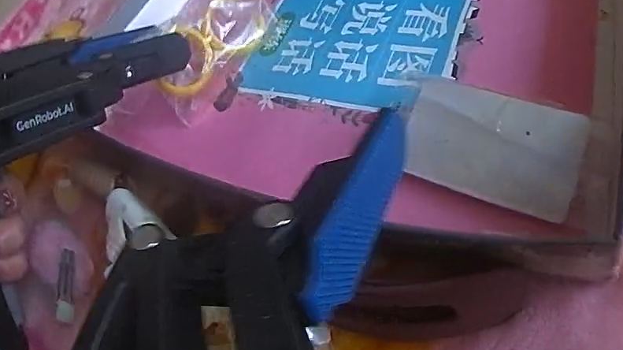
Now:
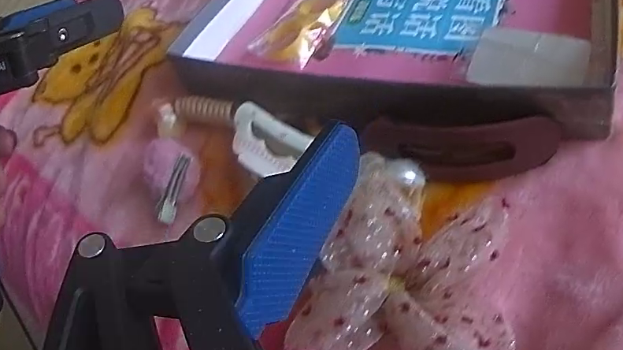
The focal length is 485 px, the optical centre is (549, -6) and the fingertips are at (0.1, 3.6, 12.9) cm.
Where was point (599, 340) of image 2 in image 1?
out of view
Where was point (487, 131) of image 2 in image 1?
[413, 292]
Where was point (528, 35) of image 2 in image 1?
[492, 100]
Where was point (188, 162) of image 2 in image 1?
[73, 255]
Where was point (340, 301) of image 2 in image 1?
out of view
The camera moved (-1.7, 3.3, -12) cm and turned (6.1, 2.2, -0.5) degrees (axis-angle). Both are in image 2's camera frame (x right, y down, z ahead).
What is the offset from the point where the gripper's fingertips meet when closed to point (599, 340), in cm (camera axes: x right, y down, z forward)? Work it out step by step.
Match in image 1: out of view, so can't triangulate
Estimated depth ~ 15.3 cm
Right of the camera ~ 2.0 cm
Down from the camera ~ 13.5 cm
Offset = (right, down, depth) - fingertips = (2.0, 13.5, 15.3) - (0.1, 3.6, 12.9) = (1.9, 9.9, 2.4) cm
Between the fingers? no
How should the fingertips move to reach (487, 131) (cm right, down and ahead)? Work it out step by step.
Match in image 1: (413, 292)
Lens distortion: too large to triangulate
Estimated depth ~ 22.6 cm
Right of the camera ~ -3.0 cm
Down from the camera ~ 6.6 cm
Offset = (right, down, depth) - fingertips = (-3.0, 6.6, 22.6) - (0.1, 3.6, 12.9) = (-3.1, 3.0, 9.7) cm
Between the fingers? no
